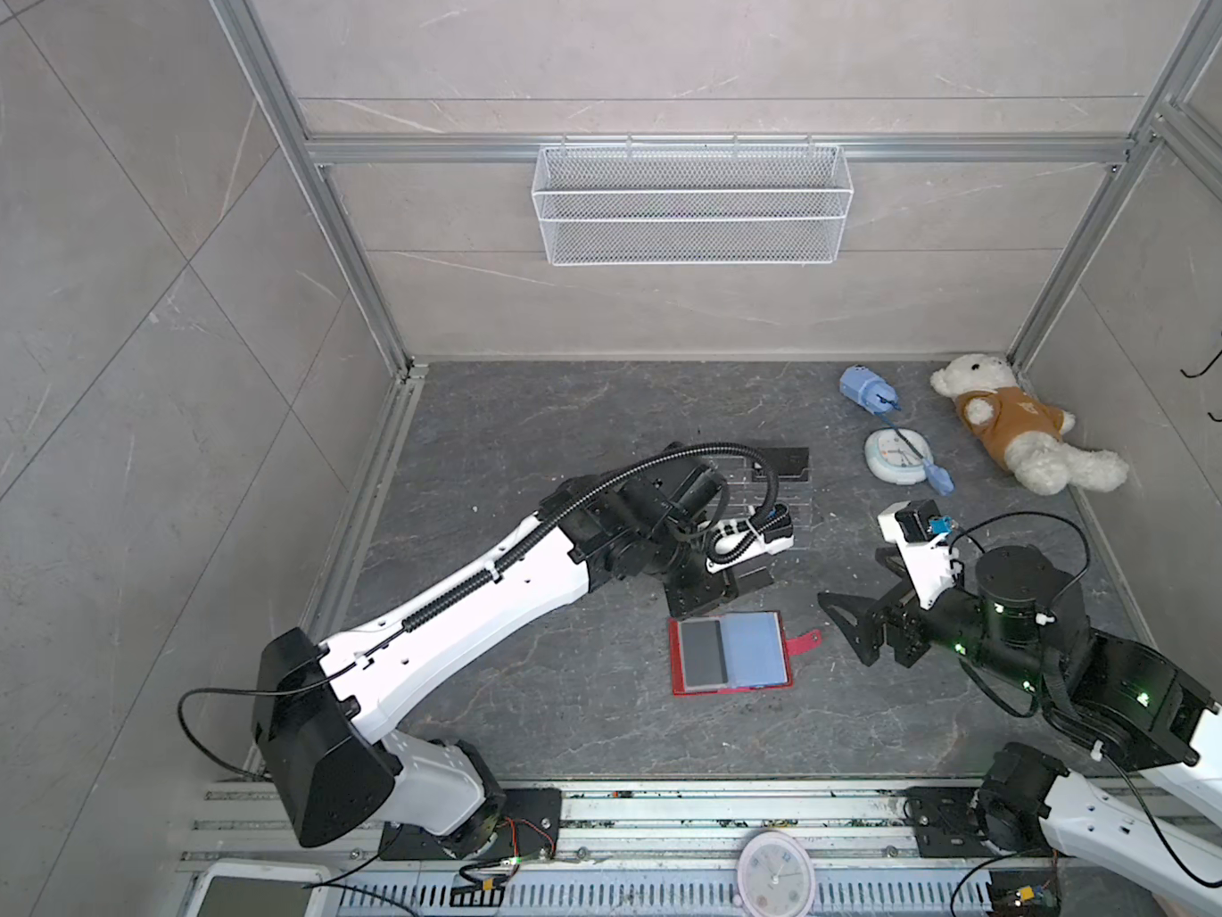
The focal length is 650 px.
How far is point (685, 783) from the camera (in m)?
0.783
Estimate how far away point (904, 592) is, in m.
0.595
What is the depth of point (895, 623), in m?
0.585
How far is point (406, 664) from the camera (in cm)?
42.5
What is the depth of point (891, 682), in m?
0.857
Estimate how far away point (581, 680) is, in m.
0.857
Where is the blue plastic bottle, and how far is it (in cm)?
(862, 384), 111.5 cm
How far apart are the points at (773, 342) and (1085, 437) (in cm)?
55.8
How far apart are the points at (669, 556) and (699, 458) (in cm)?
10.4
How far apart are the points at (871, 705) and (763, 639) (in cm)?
15.8
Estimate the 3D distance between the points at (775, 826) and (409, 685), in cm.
53.7
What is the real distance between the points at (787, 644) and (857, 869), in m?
0.257
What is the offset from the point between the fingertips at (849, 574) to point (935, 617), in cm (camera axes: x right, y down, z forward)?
5.1, 1.4, -10.2
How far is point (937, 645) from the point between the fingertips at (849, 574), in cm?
11.8
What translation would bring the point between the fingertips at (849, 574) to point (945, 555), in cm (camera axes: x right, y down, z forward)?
5.7, -4.4, -10.8
